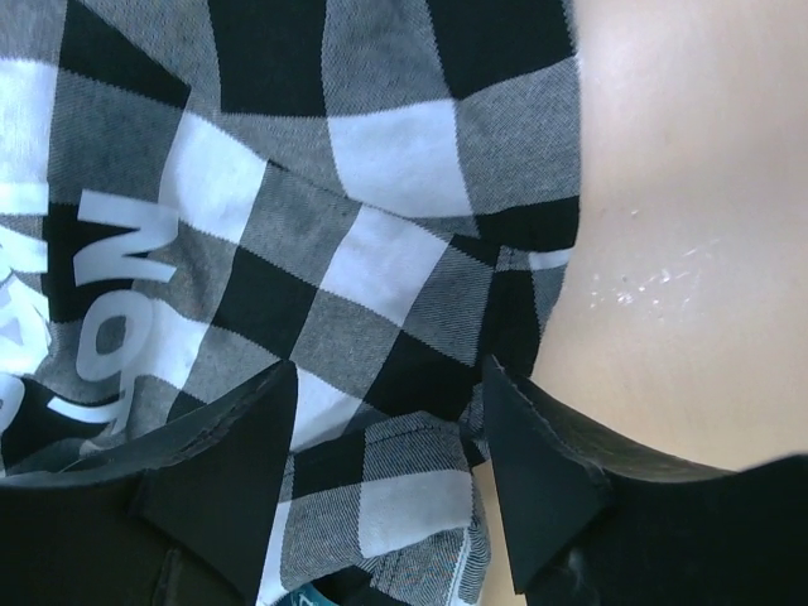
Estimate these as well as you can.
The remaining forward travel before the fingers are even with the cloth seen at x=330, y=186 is 6.0 cm.
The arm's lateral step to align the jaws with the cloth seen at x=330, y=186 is 2.1 cm left.
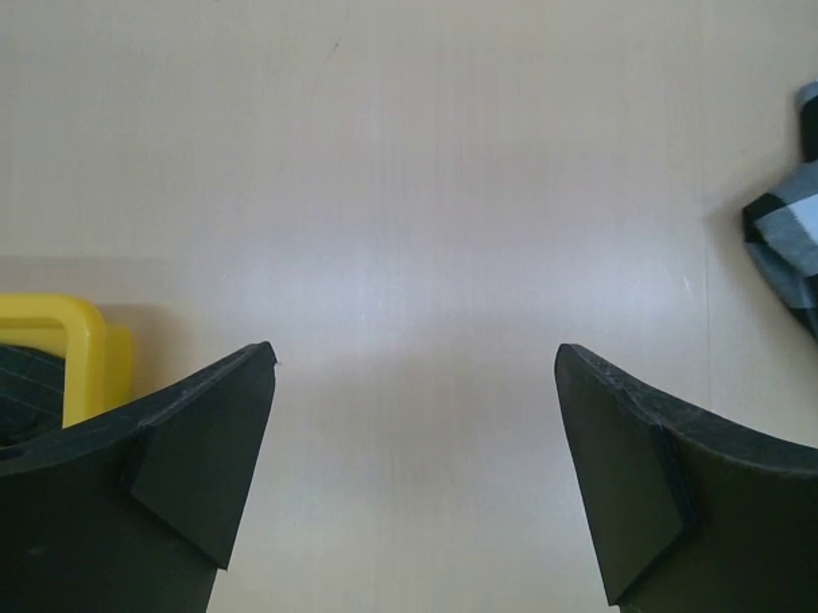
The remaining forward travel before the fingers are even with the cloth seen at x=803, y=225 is 11.3 cm.
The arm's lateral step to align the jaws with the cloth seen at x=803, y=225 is 19.4 cm right.
